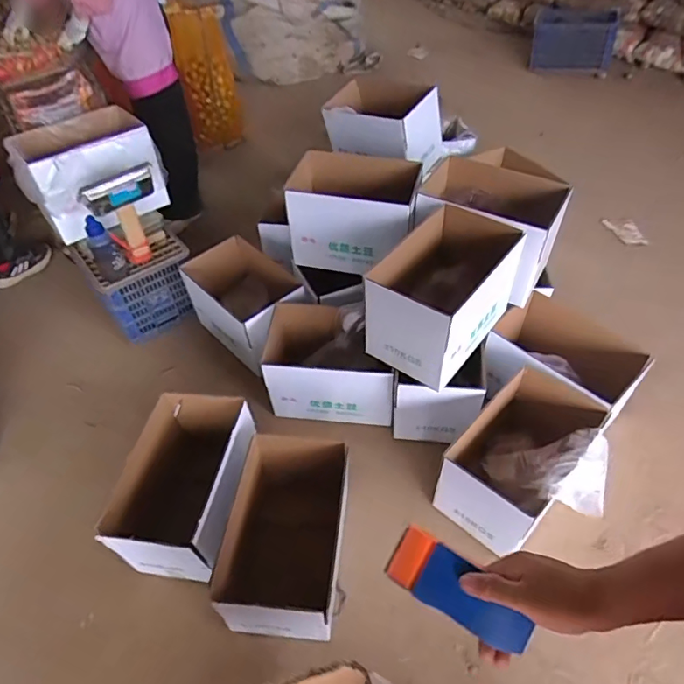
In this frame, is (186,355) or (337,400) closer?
(337,400)

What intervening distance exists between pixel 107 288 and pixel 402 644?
4.815 ft

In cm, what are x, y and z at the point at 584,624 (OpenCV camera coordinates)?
(21.2, 24.8, 44.4)

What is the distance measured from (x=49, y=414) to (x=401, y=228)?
1342 millimetres

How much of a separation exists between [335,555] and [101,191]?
3.999 feet

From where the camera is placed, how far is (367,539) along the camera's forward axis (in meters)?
1.418

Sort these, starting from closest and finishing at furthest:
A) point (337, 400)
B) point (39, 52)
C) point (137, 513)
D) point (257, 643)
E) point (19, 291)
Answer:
point (257, 643) < point (137, 513) < point (337, 400) < point (39, 52) < point (19, 291)

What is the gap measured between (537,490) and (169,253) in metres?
1.474

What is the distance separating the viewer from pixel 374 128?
1.981 meters

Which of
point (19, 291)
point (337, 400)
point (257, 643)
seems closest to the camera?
point (257, 643)

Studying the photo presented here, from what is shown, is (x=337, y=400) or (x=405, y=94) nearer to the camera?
(x=337, y=400)

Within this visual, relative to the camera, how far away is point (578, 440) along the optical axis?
4.334 feet

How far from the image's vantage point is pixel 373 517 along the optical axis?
1461 mm

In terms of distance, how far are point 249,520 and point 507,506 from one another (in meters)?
0.627

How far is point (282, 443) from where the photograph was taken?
132.6 cm

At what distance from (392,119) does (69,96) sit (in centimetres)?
124.7

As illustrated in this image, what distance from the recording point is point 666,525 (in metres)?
1.444

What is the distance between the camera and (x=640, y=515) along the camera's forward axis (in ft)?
4.790

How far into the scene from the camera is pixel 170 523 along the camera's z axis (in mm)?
1428

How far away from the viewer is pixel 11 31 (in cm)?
206.3

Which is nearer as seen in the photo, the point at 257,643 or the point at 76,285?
the point at 257,643

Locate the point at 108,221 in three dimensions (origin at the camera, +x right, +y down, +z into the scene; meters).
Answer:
(-0.767, -0.394, 1.663)

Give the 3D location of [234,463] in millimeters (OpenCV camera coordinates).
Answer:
(-271, 306, 1281)
